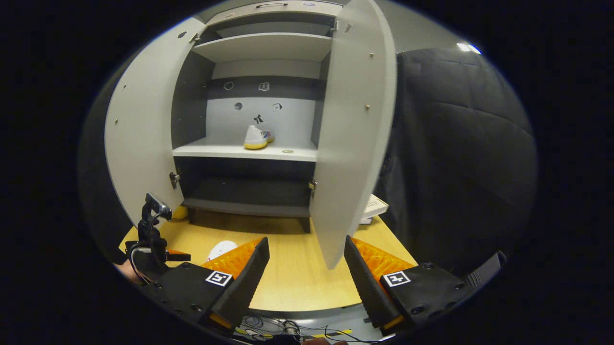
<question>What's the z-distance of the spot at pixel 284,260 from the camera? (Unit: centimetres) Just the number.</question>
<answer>37</answer>
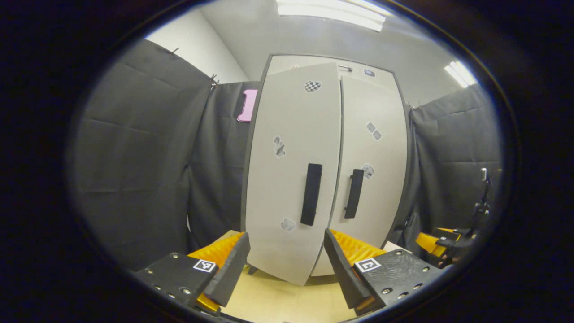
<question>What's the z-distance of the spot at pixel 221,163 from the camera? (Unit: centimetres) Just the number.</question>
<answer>102</answer>
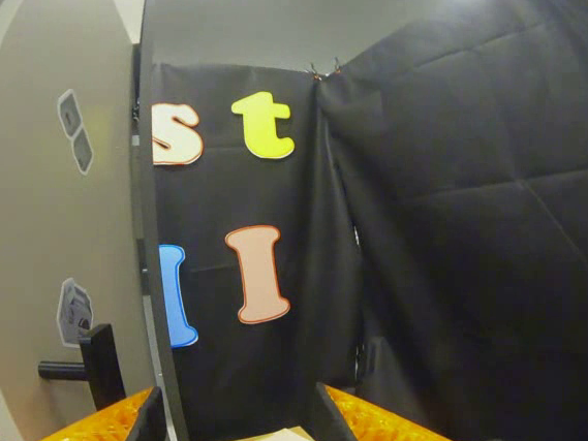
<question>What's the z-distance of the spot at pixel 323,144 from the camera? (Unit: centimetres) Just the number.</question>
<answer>108</answer>
